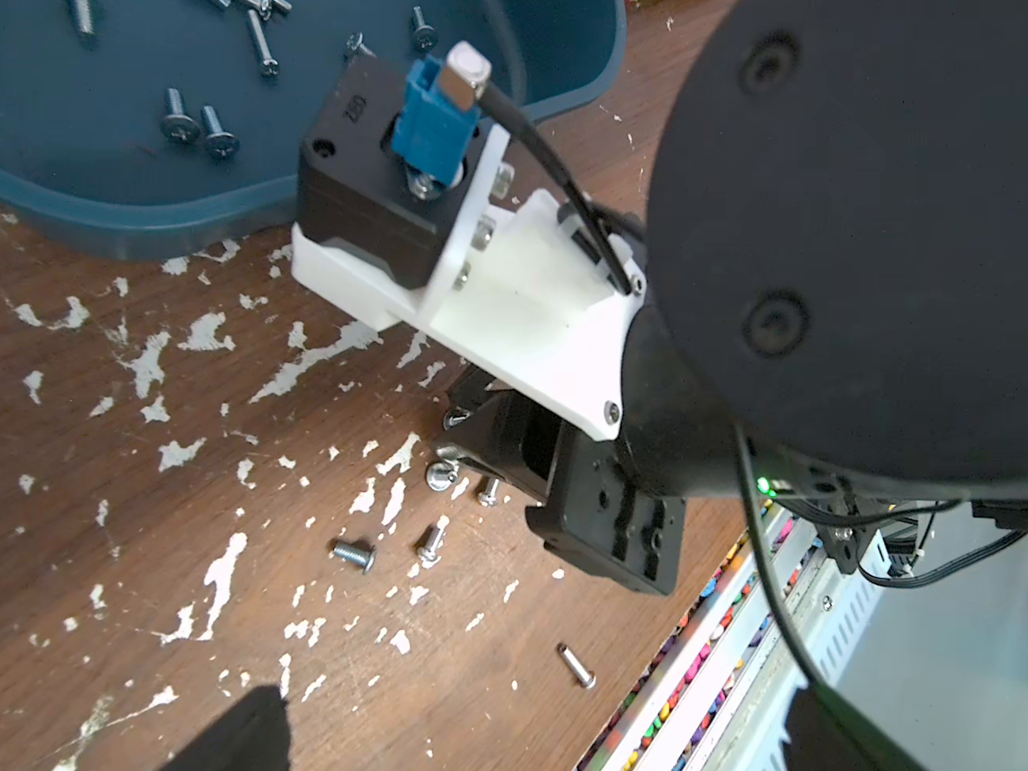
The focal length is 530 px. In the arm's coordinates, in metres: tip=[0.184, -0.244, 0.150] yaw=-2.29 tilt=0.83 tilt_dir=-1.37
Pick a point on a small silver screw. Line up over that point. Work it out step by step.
Small silver screw: at (348, 551)
Where the gripper would land: (338, 599)
Gap right in the picture ~ 0.001 m
Gap up in the picture ~ 0.018 m
Picture right, in the arm's axes = (cos(yaw), sin(yaw)) = (cos(-2.29), sin(-2.29)) = (-0.659, -0.752)
Picture up, in the arm's axes = (-sin(yaw), cos(yaw)) = (0.752, -0.659)
Move = gap right * picture right + gap up * picture up = 0.001 * (-0.659, -0.752) + 0.018 * (0.752, -0.659) = (0.013, -0.013) m
Target = tip + move = (0.184, -0.244) + (0.013, -0.013) = (0.197, -0.257) m
Length of the move = sqrt(0.013**2 + (-0.013)**2) = 0.018 m
Lined up before the move (within 0.02 m)? 0.018 < 0.02, so yes
